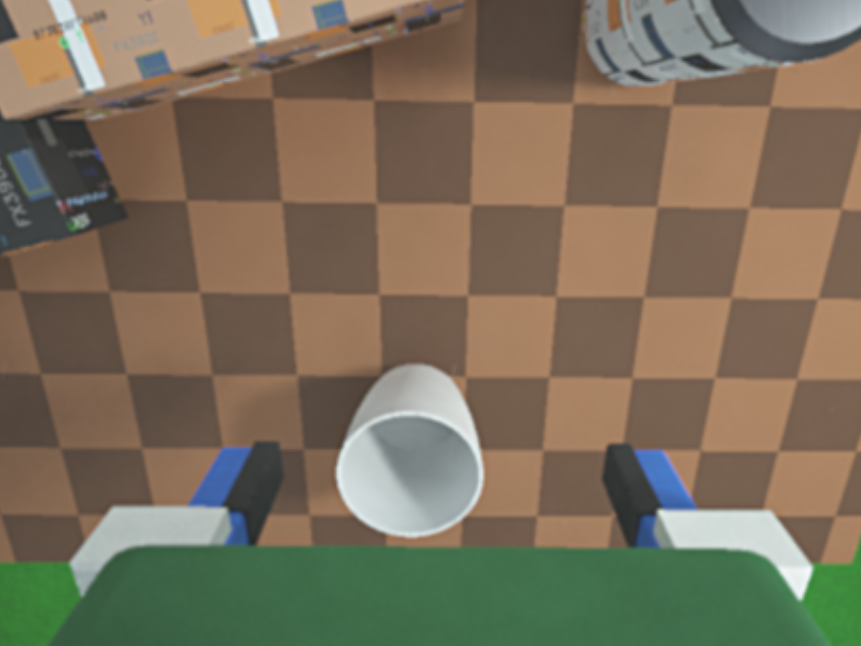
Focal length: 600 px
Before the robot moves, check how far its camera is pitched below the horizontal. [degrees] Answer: 72
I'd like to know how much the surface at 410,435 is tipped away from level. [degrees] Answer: 0
